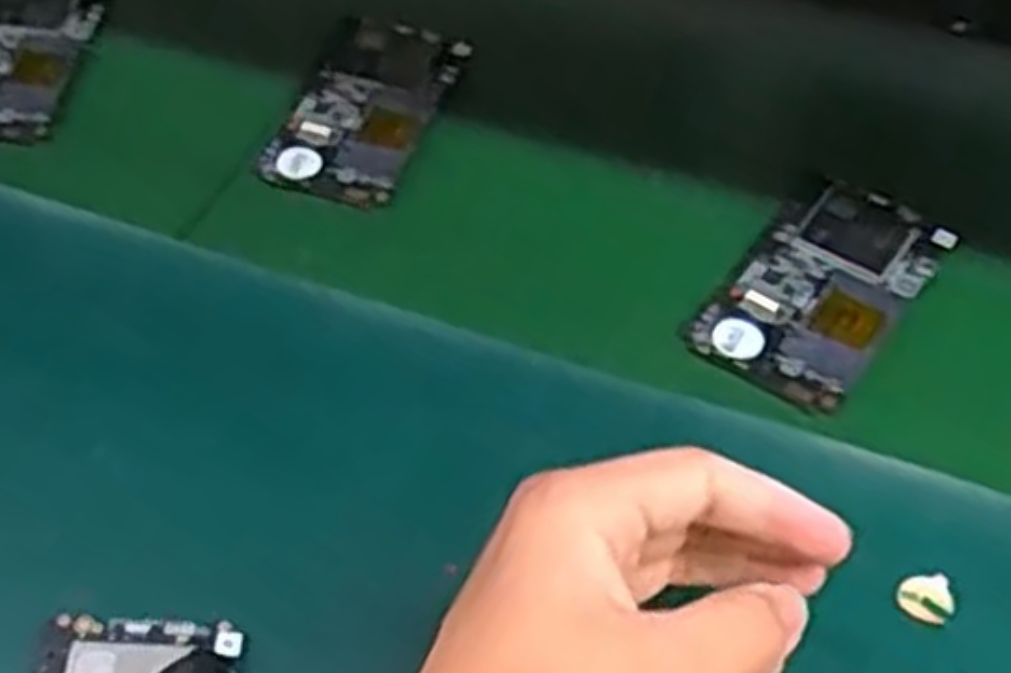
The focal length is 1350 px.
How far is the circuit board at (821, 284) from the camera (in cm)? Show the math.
Edges: (888, 196), (750, 381)
Real span ≈ 9.5 cm
Apparent span = √((888 - 750)² + (381 - 196)²) = 231 px
Distance = focal length × real span / apparent span = 1350 × 9.5 / 231 = 55.5 cm
